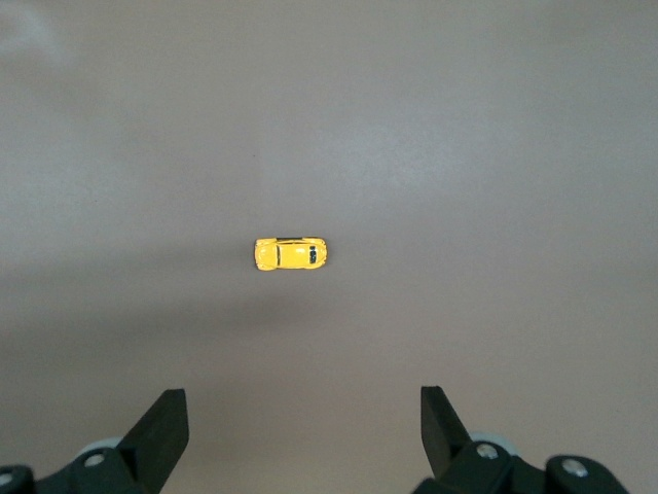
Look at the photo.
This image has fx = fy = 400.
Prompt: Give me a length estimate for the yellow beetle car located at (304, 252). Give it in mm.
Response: 101

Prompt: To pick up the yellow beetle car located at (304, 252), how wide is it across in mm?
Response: 42

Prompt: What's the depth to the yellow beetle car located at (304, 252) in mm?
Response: 561

